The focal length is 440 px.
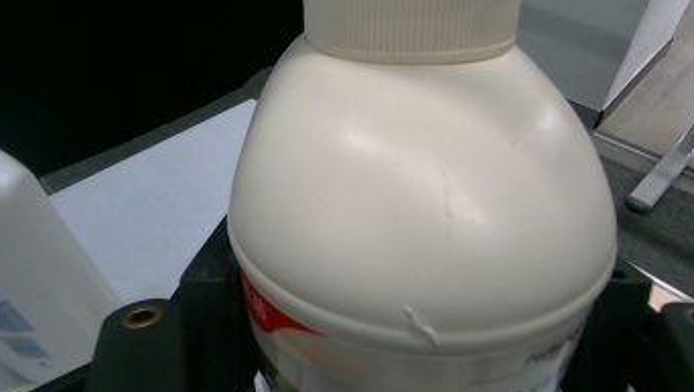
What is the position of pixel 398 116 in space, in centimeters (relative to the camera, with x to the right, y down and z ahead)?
(0.7, -1.1, 6.1)

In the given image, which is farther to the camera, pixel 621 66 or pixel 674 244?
pixel 621 66

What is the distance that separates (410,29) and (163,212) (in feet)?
1.47

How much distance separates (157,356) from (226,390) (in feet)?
0.07

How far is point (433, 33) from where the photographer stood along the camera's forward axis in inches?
2.39

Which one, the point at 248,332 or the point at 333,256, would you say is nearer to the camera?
the point at 333,256

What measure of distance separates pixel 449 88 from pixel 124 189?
1.617ft

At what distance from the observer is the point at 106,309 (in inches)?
11.93

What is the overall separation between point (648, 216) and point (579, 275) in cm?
147.1

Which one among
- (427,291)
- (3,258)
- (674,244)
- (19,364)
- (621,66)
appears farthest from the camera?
(621,66)

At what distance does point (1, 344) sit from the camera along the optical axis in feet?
0.93

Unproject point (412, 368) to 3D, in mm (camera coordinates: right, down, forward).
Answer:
(9, 23, 58)

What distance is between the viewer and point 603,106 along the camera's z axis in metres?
1.52

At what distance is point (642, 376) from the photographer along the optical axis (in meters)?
0.07

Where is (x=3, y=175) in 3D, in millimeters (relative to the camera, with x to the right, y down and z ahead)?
(-169, -10, 218)

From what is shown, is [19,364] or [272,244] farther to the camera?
[19,364]

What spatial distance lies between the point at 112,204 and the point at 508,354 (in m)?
0.49

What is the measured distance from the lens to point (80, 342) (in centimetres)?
29.8

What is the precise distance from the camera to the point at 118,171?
0.51 m

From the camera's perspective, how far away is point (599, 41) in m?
1.41

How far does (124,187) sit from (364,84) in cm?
48.9

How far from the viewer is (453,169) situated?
0.06m

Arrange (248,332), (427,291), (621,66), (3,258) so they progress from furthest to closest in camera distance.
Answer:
(621,66), (3,258), (248,332), (427,291)
